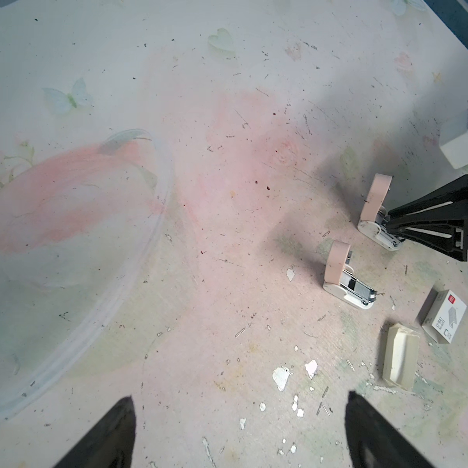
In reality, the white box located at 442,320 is 38mm wide.
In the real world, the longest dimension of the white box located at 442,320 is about 60mm.
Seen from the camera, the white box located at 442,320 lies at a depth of 316mm.
